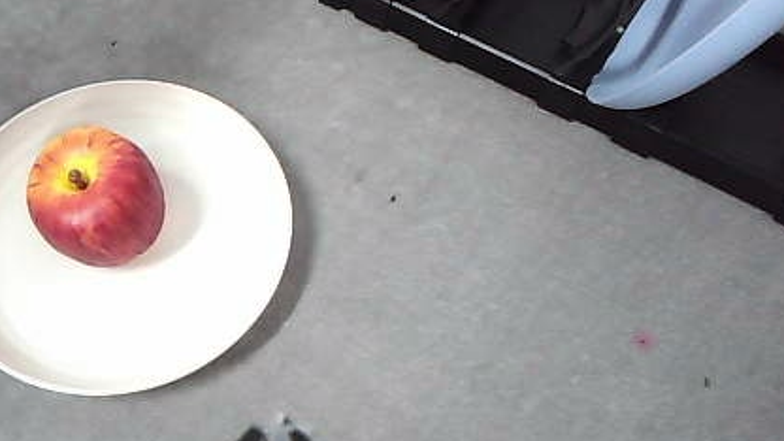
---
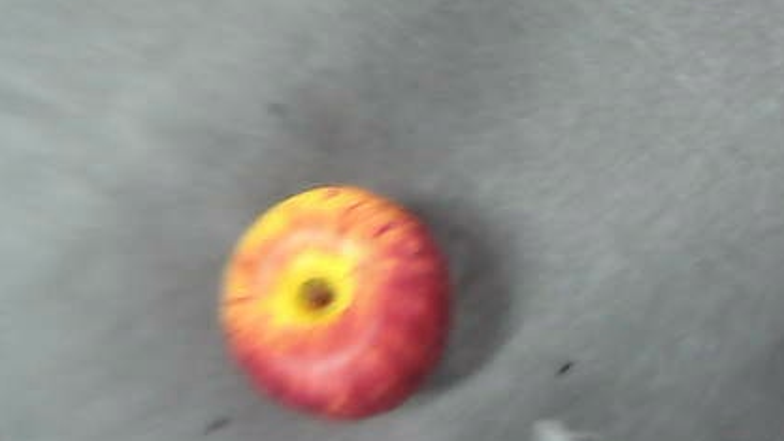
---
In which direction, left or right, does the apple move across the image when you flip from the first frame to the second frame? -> right
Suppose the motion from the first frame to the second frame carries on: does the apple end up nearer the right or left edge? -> right
